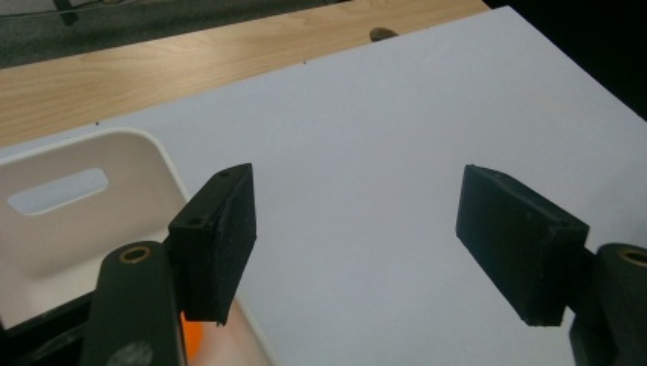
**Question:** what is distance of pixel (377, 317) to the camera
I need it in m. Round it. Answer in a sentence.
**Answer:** Pixel (377, 317) has a depth from the camera of 0.24 metres.

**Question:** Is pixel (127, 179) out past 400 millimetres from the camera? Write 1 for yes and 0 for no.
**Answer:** 0

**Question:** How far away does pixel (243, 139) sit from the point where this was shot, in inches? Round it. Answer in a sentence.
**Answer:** From the viewpoint of this photo, pixel (243, 139) is 11 inches away.

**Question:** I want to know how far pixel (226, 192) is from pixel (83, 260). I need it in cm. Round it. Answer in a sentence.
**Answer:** The distance separating pixel (226, 192) and pixel (83, 260) is roughly 19 centimetres.

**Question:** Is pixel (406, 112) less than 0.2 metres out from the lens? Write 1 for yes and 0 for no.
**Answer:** 0

